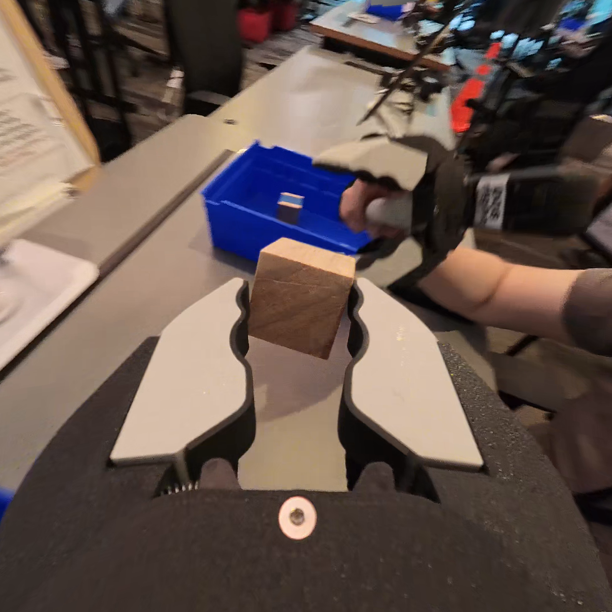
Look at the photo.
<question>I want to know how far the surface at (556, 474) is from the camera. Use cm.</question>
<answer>6.2 cm</answer>
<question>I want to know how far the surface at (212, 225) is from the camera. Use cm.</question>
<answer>47.0 cm</answer>
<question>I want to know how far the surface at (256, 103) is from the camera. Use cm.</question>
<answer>100.8 cm</answer>
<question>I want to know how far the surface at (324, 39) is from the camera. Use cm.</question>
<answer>162.7 cm</answer>
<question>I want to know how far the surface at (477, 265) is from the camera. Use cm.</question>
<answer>44.5 cm</answer>
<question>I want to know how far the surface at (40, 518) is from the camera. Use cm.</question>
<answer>5.2 cm</answer>
